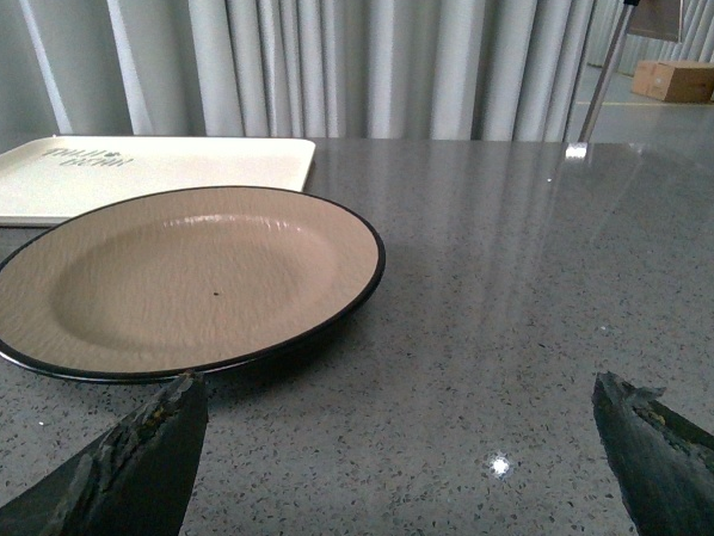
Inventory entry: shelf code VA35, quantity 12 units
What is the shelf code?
The shelf code is VA35.

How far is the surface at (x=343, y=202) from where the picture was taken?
~48.8cm

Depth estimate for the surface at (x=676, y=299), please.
~33.4cm

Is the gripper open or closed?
The gripper is open.

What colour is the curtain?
Light grey

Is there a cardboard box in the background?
Yes, there is a cardboard box in the background.

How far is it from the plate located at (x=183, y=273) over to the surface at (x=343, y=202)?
~21.3cm

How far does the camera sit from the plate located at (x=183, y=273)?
~31.4cm

